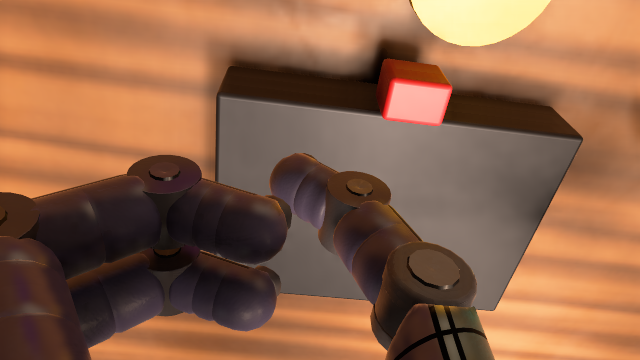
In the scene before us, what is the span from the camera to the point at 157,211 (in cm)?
6.4

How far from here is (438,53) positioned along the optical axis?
0.185m

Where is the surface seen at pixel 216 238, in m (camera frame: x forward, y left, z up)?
(0.064, 0.015, -0.008)

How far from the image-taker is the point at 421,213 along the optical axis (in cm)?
19.2

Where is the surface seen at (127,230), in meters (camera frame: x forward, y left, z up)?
(0.061, 0.026, -0.007)

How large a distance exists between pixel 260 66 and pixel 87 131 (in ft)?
0.275

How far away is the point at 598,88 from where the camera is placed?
194 mm

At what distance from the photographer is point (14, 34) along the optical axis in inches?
7.00

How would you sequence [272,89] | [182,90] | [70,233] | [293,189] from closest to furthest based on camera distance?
1. [70,233]
2. [293,189]
3. [272,89]
4. [182,90]

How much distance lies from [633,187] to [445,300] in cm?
21.1

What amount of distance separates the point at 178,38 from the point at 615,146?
0.653 feet

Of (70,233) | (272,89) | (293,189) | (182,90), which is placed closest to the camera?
(70,233)

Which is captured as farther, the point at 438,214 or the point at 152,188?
the point at 438,214

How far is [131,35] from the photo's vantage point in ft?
0.586

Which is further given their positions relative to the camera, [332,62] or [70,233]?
[332,62]

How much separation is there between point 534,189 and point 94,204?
0.566ft

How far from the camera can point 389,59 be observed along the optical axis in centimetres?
16.8

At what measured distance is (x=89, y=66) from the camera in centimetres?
18.5

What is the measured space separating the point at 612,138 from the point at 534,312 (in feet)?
0.388

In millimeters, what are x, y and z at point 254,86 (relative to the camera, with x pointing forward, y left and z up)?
(170, 24, 35)

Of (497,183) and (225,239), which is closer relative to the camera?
(225,239)

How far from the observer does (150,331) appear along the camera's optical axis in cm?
27.7

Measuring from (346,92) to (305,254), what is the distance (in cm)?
7.4
